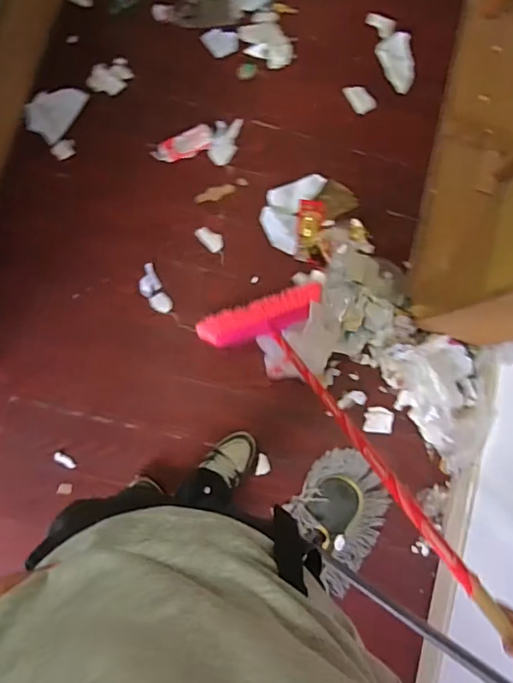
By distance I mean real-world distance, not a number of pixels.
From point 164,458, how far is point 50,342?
16.43 inches

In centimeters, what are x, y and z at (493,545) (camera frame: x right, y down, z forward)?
(53.7, 46.3, 115.8)

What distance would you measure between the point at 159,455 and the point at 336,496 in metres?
0.47

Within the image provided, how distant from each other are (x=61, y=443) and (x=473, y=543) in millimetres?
1045

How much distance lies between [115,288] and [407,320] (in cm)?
76.4

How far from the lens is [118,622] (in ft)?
1.01

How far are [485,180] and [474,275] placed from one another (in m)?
0.26

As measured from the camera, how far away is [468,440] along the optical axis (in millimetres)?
1329

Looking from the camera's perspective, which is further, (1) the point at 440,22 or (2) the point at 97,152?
(1) the point at 440,22

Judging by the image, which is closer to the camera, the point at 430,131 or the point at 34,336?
the point at 34,336

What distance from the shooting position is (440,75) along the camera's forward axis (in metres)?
1.50

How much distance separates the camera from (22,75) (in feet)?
4.30

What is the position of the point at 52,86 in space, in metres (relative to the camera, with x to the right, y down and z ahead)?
(-0.536, -0.671, 1.348)

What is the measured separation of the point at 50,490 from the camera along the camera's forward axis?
128.2 centimetres

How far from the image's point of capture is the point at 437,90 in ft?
4.87

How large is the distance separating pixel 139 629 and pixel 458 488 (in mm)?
1208

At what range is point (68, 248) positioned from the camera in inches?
52.70

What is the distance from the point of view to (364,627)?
1.37 meters

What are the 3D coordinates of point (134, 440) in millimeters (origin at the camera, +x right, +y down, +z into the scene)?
(-313, 256, 1315)

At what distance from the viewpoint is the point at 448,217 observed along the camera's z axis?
1.42 meters
